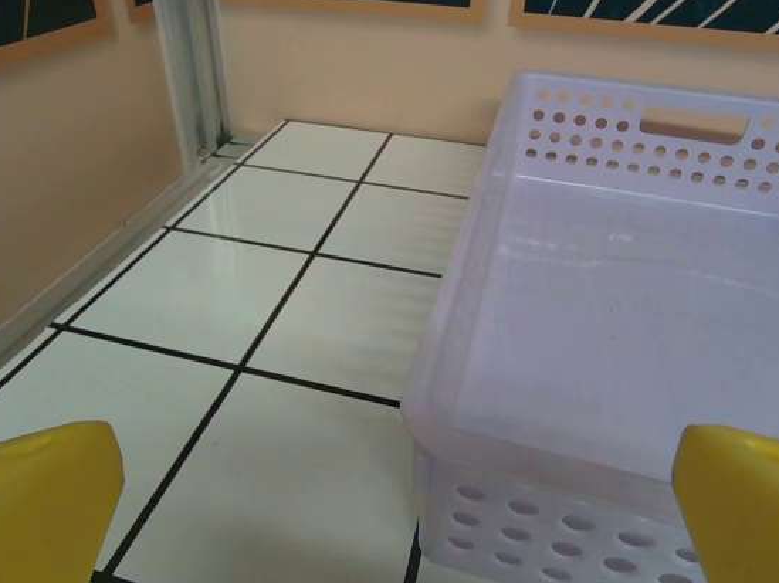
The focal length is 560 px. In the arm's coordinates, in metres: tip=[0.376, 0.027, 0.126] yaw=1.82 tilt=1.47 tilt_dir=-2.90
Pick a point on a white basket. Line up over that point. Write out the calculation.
White basket: pixel (644, 285)
Spot straight below the gripper: below the picture
Offset right in the picture: about 0.152 m
Offset up in the picture: about 0.204 m
Picture right, in the arm's axes = (cos(yaw), sin(yaw)) = (cos(1.82), sin(1.82)) = (-0.247, 0.969)
Picture up, in the arm's axes = (-sin(yaw), cos(yaw)) = (-0.969, -0.247)
Move = offset right * picture right + offset up * picture up = 0.152 * (-0.247, 0.969) + 0.204 * (-0.969, -0.247) = (-0.235, 0.097) m
Target = tip + move = (0.376, 0.027) + (-0.235, 0.097) = (0.141, 0.124) m
Distance to move = sqrt((-0.235)^2 + 0.097^2) = 0.254 m
Lined up already (within 0.02 m)? 0.254 >= 0.02, so no
